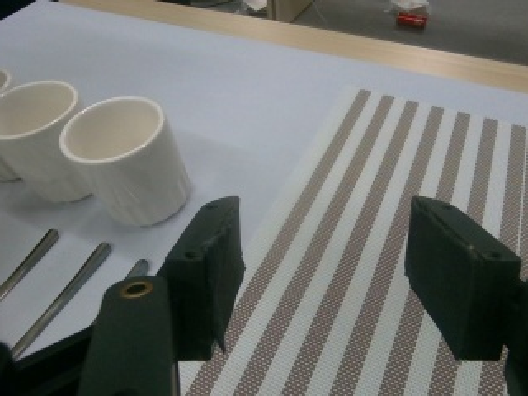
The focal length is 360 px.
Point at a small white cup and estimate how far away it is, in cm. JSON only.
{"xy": [117, 141], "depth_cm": 25.1}
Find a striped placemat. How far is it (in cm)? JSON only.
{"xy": [334, 334], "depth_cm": 20.1}
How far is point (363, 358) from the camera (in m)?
0.192
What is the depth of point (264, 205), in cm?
26.1
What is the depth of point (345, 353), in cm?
19.4
